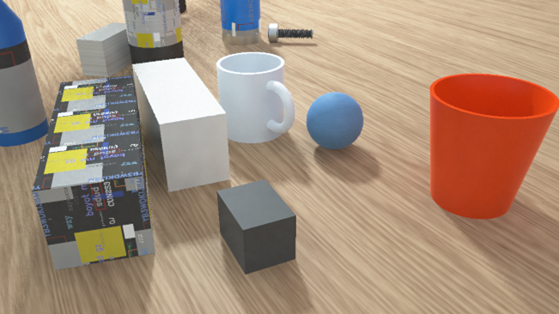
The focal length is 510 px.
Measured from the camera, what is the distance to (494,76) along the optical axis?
16.85 inches

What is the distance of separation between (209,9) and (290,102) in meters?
0.65

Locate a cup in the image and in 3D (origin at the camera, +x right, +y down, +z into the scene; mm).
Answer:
[482,144], at (145, -9, 370)

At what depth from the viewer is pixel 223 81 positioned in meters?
0.51

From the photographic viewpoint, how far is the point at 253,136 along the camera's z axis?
0.53m

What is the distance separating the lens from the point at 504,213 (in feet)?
1.36

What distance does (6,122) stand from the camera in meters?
0.51

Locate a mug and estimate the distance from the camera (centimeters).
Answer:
(254, 97), 50.4 centimeters

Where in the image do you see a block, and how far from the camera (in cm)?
(257, 226), 33.8 cm

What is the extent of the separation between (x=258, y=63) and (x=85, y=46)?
0.28 m

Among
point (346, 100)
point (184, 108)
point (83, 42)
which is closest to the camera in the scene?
point (184, 108)

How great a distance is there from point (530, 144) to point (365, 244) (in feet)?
0.45

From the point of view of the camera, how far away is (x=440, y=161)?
0.40m

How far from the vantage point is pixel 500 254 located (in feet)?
1.22

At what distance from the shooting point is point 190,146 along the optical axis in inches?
17.09

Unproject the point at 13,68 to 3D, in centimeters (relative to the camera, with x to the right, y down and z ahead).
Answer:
(-26.4, -8.8, 49.7)

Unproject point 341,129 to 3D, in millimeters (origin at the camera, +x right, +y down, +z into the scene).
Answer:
(58, -26, 482)

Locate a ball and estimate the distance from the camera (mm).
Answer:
(334, 120), 480 mm

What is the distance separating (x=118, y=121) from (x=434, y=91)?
25.4 cm

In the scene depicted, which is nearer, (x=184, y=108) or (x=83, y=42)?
(x=184, y=108)
